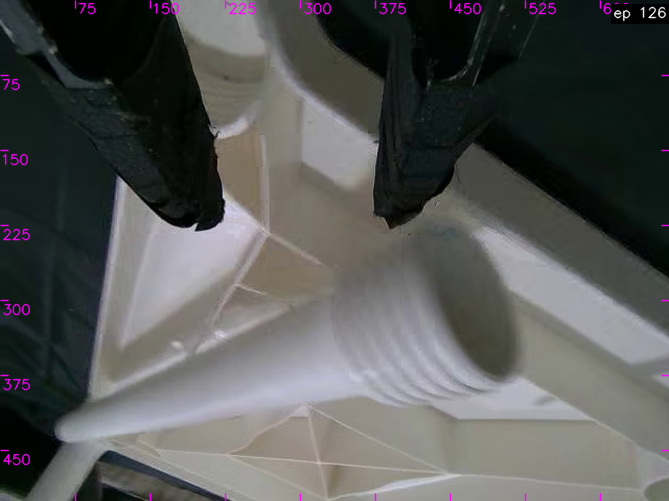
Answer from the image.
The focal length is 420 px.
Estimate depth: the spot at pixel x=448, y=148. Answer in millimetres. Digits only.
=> 69
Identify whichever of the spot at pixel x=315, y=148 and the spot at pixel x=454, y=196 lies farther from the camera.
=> spot at pixel x=315, y=148
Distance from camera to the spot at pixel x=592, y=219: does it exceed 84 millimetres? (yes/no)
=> yes
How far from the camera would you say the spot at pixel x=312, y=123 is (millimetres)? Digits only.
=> 135
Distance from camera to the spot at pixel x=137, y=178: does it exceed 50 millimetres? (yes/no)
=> yes
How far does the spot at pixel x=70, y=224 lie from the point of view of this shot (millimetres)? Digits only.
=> 232
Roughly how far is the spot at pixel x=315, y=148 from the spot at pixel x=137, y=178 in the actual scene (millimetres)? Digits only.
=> 75
